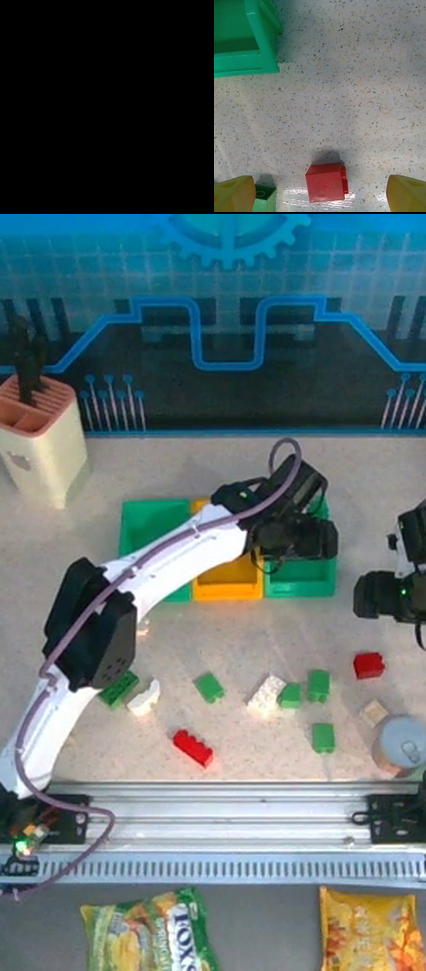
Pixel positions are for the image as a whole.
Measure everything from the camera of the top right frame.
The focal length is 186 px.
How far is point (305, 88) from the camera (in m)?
0.23
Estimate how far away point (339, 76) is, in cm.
21.9
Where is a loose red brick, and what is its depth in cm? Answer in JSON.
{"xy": [326, 181], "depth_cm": 19.7}
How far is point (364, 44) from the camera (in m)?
0.21
